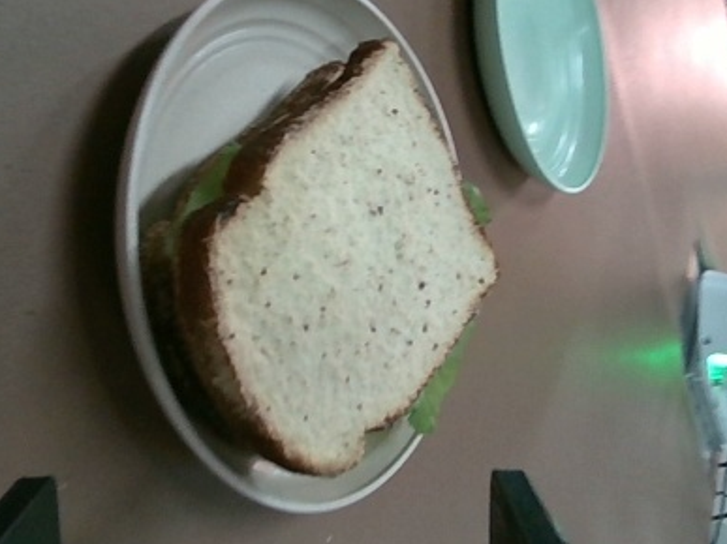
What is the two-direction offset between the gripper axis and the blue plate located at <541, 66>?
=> 0.168 m to the right, 0.138 m up
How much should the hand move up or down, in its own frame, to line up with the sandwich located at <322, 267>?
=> 0.038 m up
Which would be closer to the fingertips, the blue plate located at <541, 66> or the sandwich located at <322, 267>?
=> sandwich
